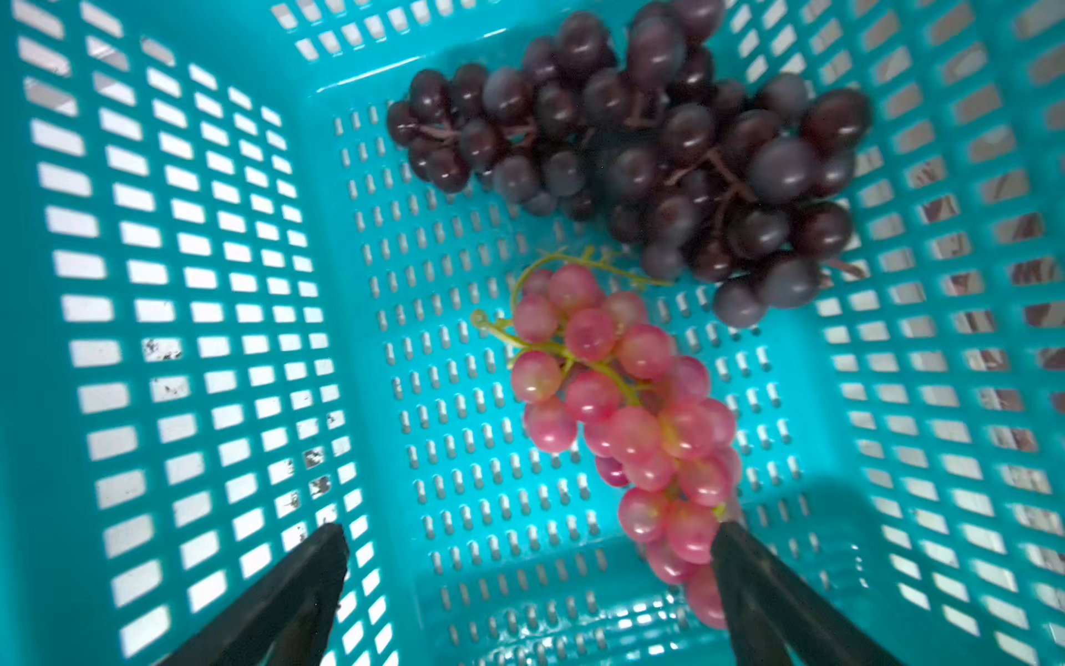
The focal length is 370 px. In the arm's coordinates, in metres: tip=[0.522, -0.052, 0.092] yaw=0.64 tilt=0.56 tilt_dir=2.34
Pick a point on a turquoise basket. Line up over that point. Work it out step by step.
Turquoise basket: at (173, 288)
Spot straight below the gripper: (544, 467)
Offset right in the picture: about -0.110 m
Offset up in the picture: about 0.063 m
Picture right, in the arm's axes = (cos(yaw), sin(yaw)) = (cos(0.64), sin(0.64)) = (0.802, 0.597)
Picture up, in the arm's axes = (-sin(yaw), cos(yaw)) = (-0.597, 0.802)
Move = offset right * picture right + offset up * picture up = -0.110 * (0.802, 0.597) + 0.063 * (-0.597, 0.802) = (-0.126, -0.015) m
Target = tip + move = (0.522, -0.052) + (-0.126, -0.015) = (0.396, -0.067) m
Length of the move = sqrt((-0.126)^2 + (-0.015)^2) = 0.127 m
Already lined up (within 0.02 m)? 0.127 >= 0.02, so no
